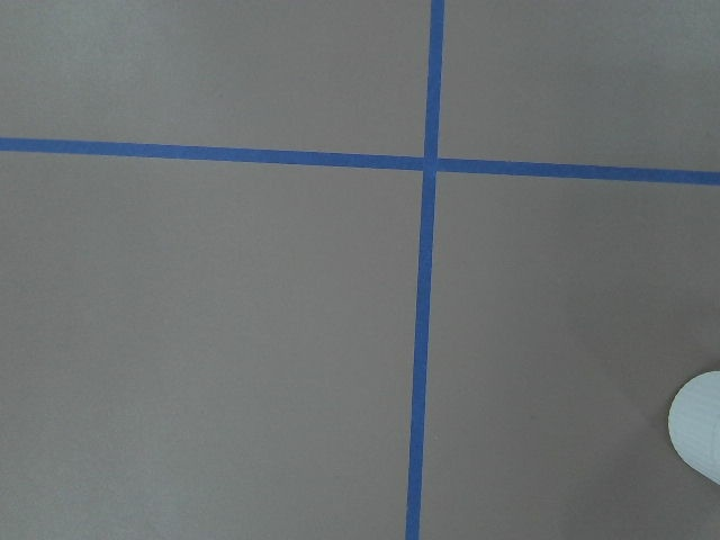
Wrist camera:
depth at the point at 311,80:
38.7 cm
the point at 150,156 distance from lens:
38.7 cm
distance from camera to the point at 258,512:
38.1 cm
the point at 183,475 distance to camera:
38.2 cm
